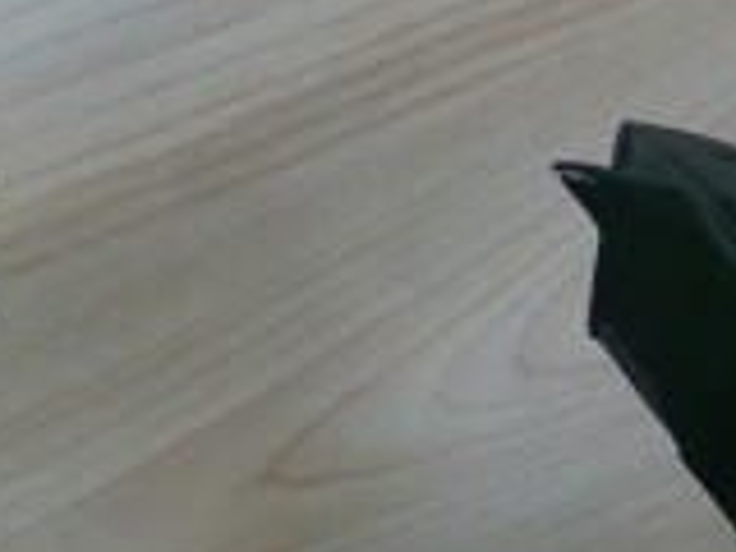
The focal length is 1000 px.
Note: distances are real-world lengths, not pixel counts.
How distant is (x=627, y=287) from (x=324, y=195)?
2.87 inches

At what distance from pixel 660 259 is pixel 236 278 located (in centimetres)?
8.4

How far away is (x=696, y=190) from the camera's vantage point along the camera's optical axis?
3.68 inches

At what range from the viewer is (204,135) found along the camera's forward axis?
0.540 feet

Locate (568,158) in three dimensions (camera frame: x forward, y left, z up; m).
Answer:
(0.175, -0.033, 0.020)

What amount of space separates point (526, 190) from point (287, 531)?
70 millimetres

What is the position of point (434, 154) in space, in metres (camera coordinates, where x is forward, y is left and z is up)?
(0.172, -0.011, 0.021)

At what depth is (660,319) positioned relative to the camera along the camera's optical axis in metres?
0.100

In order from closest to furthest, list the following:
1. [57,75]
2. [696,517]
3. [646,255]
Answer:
[646,255]
[57,75]
[696,517]

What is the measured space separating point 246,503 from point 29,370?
0.042 m

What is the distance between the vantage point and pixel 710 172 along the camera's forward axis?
0.317 feet

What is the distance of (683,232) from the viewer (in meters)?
0.095

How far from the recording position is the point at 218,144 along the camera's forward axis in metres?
0.165

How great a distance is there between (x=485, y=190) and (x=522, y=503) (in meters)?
0.053

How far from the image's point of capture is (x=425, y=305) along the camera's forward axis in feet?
0.564

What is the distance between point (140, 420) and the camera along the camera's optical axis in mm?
164

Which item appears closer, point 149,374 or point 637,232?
point 637,232

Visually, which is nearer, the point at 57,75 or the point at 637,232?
the point at 637,232

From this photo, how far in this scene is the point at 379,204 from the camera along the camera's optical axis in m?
0.170

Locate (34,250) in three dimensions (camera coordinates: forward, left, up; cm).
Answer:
(16.0, 5.5, 0.4)

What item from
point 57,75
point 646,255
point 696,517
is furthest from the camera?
point 696,517

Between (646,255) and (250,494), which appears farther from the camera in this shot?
(250,494)

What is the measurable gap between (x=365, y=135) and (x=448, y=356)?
4.0cm
